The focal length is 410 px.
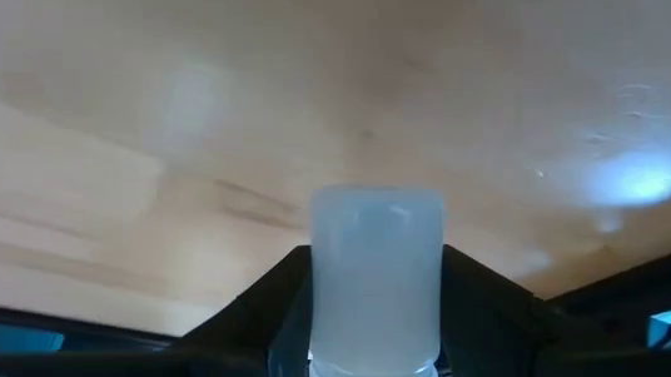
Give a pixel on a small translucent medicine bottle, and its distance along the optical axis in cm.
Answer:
[377, 283], 9.3 cm

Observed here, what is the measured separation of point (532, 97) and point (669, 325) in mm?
147

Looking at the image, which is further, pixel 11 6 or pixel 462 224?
pixel 462 224

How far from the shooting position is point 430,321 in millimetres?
96

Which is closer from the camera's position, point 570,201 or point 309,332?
point 309,332

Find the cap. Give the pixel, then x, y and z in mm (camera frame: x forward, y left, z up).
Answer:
(374, 376), at (94, -9, -44)

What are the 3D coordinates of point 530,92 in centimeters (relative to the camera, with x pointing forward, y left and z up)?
(11.1, -5.4, 2.7)

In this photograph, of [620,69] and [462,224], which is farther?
[462,224]

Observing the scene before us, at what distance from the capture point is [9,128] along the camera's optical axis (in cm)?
12.5

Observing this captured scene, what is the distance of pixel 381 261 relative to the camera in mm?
92

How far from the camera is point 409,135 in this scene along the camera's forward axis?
125mm

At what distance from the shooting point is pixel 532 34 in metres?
0.097

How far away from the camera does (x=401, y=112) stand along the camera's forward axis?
0.386ft

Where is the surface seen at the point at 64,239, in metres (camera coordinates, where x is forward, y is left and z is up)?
(0.179, 0.119, -0.023)

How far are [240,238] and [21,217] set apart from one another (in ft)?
0.288

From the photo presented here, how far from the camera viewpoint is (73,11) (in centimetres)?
9.4

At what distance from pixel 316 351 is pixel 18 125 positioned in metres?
0.112

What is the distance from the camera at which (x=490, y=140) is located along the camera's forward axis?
12.7 cm

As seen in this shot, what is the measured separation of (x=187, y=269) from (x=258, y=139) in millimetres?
106
